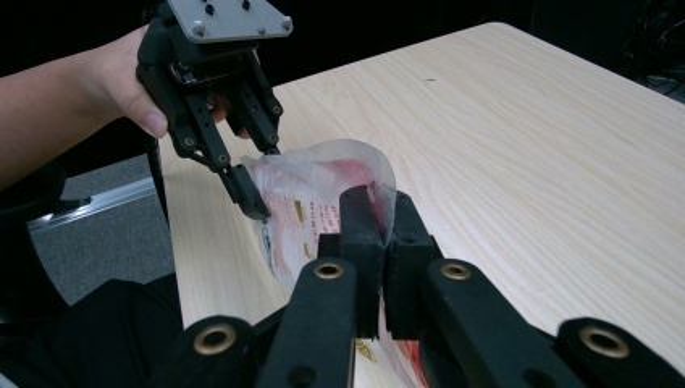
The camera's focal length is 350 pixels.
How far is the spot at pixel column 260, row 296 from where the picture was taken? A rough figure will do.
about 30 cm
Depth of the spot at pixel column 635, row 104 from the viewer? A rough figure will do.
about 43 cm
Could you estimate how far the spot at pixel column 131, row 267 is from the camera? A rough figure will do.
about 108 cm
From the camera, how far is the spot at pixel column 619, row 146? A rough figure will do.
about 38 cm
